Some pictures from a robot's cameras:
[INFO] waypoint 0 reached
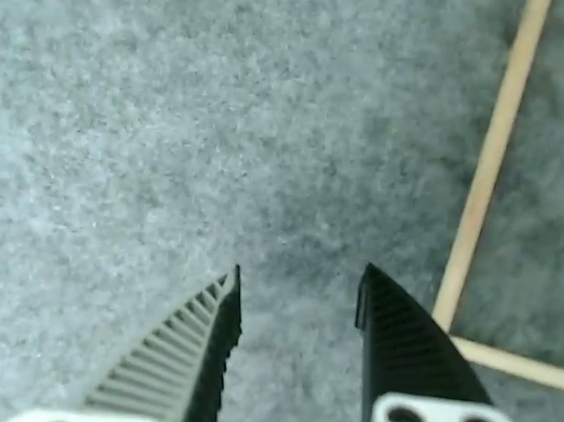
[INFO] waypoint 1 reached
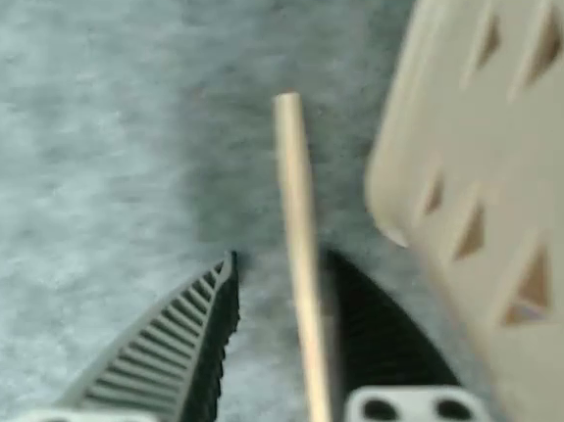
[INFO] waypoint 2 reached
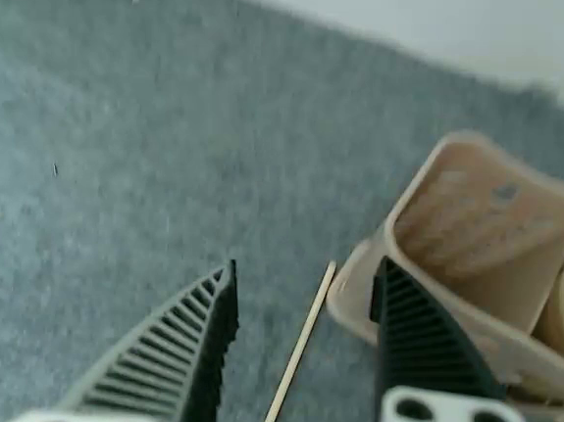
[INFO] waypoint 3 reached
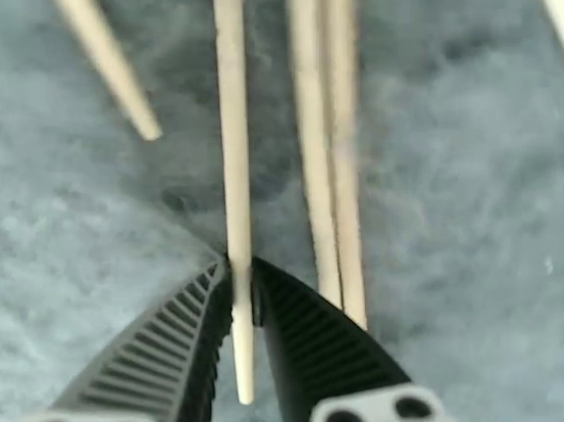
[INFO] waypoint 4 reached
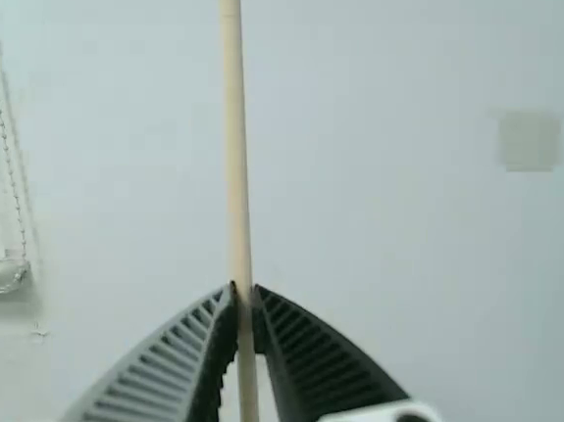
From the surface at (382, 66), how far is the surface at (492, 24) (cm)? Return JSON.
{"answer_cm": 10}
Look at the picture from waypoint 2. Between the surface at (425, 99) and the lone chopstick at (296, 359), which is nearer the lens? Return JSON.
{"answer": "lone chopstick at (296, 359)"}
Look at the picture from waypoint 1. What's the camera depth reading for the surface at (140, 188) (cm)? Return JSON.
{"answer_cm": 11}
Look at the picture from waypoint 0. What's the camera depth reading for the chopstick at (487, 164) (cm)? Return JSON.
{"answer_cm": 11}
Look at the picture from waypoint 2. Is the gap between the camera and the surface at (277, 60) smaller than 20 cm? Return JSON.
{"answer": false}
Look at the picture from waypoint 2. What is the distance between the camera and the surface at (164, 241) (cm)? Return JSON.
{"answer_cm": 34}
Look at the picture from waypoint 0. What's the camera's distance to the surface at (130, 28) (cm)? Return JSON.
{"answer_cm": 12}
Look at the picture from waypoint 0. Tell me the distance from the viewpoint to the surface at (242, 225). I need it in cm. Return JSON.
{"answer_cm": 12}
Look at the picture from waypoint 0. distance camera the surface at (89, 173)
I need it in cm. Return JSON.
{"answer_cm": 12}
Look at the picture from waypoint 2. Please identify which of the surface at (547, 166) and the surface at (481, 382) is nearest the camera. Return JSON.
{"answer": "surface at (481, 382)"}
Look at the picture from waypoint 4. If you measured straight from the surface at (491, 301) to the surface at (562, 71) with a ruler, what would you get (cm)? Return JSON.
{"answer_cm": 23}
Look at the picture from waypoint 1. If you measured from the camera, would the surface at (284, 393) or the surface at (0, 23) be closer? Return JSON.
{"answer": "surface at (0, 23)"}
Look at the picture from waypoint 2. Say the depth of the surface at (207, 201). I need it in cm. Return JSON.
{"answer_cm": 36}
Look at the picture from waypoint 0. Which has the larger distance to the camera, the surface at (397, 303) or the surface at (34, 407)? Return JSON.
{"answer": "surface at (34, 407)"}
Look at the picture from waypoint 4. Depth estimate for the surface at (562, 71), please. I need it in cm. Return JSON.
{"answer_cm": 41}
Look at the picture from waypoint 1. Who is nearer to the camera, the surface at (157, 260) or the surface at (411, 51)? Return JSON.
{"answer": "surface at (411, 51)"}
